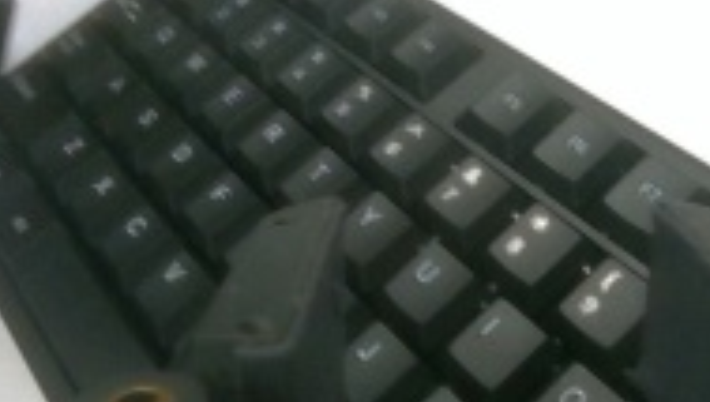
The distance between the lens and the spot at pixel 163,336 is 17.2 centimeters.
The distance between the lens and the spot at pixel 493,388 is 13.9 centimeters.
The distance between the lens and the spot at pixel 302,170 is 18.2 centimeters.
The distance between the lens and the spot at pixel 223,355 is 7.1 centimeters.
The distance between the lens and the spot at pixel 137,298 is 18.0 centimeters.
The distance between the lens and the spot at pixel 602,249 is 14.9 centimeters.
